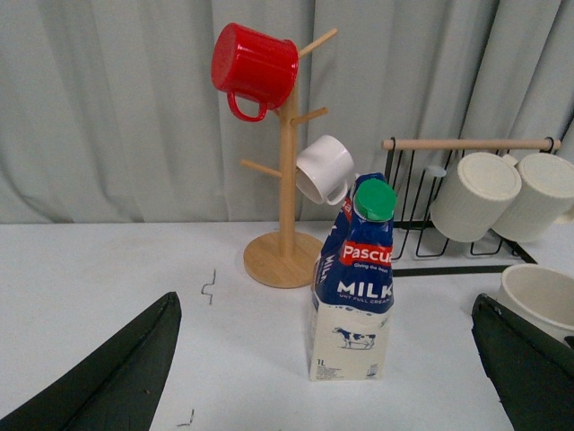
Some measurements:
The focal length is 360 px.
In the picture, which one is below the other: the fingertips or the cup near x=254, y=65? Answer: The fingertips.
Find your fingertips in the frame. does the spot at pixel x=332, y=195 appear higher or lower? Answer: Higher.
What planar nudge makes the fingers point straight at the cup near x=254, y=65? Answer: 4.0 centimetres left and 2.8 centimetres up.
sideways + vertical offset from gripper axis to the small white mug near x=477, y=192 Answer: 20.9 centimetres right and 10.6 centimetres down.
